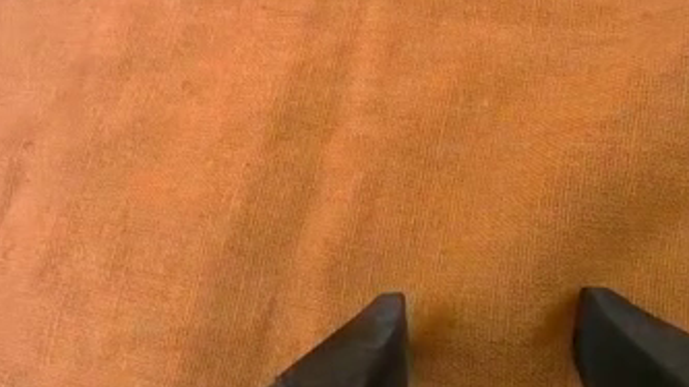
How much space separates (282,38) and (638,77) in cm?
7.1

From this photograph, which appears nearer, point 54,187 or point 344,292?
point 344,292

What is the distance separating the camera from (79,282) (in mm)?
145

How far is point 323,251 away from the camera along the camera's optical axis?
12.7 cm

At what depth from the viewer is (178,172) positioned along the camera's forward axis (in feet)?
0.466

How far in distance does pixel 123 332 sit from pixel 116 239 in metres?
0.019

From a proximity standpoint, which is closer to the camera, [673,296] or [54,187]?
[673,296]

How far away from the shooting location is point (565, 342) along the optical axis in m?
0.110

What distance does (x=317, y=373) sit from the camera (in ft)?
0.257

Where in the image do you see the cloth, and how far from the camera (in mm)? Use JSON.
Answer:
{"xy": [431, 69], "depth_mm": 129}

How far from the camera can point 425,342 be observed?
0.116 metres

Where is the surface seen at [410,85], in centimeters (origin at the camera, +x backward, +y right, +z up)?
(-13.0, 1.3, 2.1)

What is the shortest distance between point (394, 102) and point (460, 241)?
0.100 ft

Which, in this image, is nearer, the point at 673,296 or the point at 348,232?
the point at 673,296

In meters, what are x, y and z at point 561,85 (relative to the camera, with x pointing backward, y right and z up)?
(-0.119, 0.040, 0.020)

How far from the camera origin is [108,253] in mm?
144

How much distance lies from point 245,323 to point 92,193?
0.046 metres

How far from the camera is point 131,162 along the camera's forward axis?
14.7 centimetres
